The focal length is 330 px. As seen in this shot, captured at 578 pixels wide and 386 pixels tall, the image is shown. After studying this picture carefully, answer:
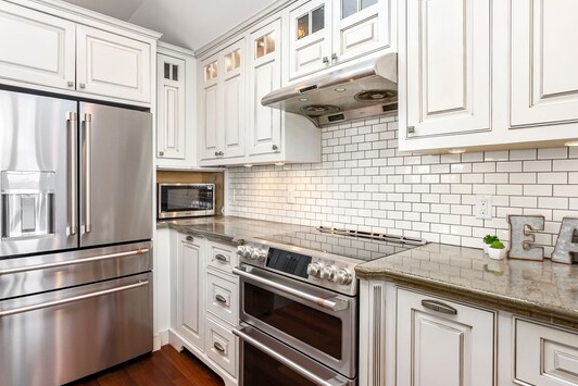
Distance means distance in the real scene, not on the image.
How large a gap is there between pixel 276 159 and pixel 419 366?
4.89 ft

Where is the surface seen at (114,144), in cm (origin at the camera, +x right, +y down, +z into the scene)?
(-124, -35, 242)

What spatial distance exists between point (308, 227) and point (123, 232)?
4.42ft

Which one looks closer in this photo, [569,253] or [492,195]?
[569,253]

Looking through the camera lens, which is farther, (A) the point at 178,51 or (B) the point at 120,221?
(A) the point at 178,51

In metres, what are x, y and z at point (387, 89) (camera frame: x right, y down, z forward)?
(0.52, -0.55, 1.73)

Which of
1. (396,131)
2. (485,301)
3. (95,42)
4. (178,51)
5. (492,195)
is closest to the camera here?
(485,301)

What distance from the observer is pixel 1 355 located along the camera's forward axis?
6.74ft

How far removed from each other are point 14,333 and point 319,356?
1.87 m

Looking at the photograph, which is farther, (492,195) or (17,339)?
(17,339)

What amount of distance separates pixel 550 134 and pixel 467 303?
67 cm

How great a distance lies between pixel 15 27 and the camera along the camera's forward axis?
2.05 metres

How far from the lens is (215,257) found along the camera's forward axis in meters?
2.26

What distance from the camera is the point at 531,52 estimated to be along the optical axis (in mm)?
1161

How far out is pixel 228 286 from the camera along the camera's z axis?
2.15 meters

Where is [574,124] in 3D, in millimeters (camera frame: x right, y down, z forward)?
(973, -233, 1086)

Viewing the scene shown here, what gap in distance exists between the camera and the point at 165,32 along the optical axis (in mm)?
2873

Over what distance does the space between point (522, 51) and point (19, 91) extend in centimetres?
269

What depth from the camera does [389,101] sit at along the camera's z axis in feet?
6.34

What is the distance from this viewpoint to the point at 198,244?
2.46 meters

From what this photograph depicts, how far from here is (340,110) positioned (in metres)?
2.20

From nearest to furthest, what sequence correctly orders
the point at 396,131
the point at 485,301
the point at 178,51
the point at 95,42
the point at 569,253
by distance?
the point at 485,301 → the point at 569,253 → the point at 396,131 → the point at 95,42 → the point at 178,51

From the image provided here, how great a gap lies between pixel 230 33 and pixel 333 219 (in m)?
1.70
